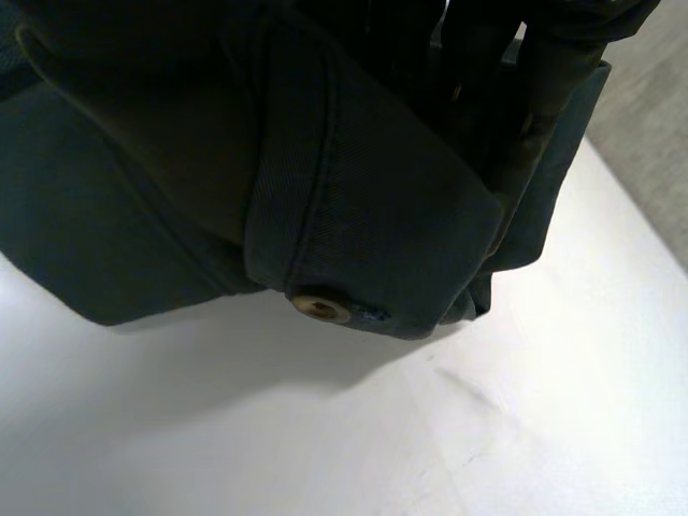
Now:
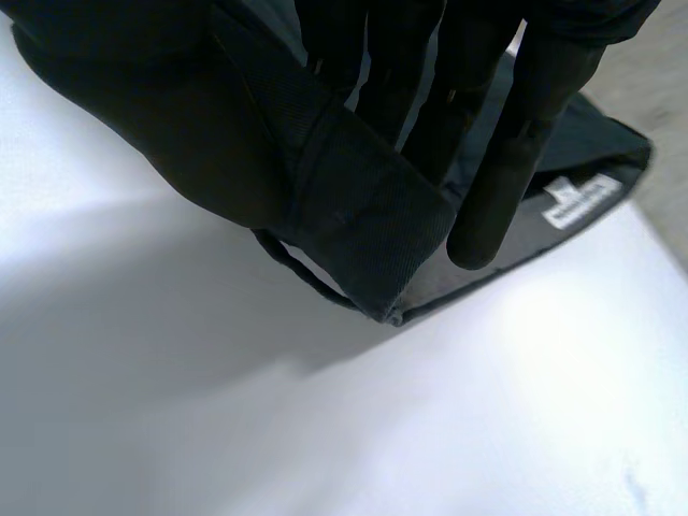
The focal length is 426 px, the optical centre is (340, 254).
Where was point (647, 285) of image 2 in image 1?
out of view
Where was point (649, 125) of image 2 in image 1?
out of view
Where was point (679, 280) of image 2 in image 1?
out of view
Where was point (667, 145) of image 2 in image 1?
out of view
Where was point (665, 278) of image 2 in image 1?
out of view
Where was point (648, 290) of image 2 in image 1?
out of view
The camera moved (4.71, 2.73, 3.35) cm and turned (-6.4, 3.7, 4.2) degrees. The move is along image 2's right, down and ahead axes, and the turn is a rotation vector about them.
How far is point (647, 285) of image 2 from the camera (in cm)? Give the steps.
In image 1: out of view, so can't triangulate
Estimated depth ≈ 44.0 cm
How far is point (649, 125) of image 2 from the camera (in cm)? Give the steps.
In image 1: out of view, so can't triangulate
Estimated depth ≈ 50.9 cm
